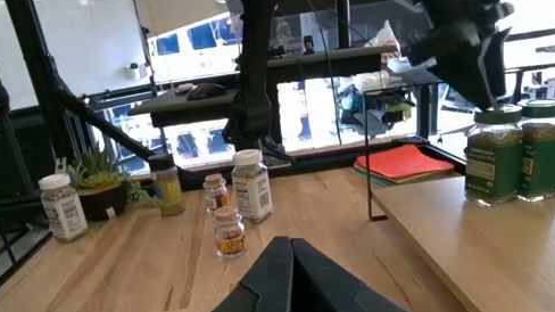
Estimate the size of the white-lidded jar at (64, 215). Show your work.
True span ~ 11.1 cm
Edge pixels: (52, 174), (72, 239)
Span in pixels = sqrt((72 - 52)**2 + (239 - 174)**2) = 68 px
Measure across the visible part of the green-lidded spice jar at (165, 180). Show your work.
True span ~ 10.9 cm
Edge pixels: (160, 155), (173, 215)
Span in pixels = sqrt((173 - 160)**2 + (215 - 155)**2) = 61 px
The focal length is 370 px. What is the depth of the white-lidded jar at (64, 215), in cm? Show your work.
Distance from the camera = focal length * true span / span in pixels = 370 * 11.1 / 68 = 60.4 cm
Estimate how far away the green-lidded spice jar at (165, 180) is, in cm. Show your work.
Distance from the camera = focal length * true span / span in pixels = 370 * 10.9 / 61 = 66.1 cm
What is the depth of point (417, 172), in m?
0.635
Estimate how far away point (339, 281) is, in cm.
7.6
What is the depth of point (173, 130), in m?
0.834
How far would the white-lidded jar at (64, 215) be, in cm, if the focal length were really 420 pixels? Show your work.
Distance from the camera = focal length * true span / span in pixels = 420 * 11.1 / 68 = 68.6 cm
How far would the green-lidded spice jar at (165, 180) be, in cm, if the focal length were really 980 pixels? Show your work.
Distance from the camera = focal length * true span / span in pixels = 980 * 10.9 / 61 = 175.1 cm
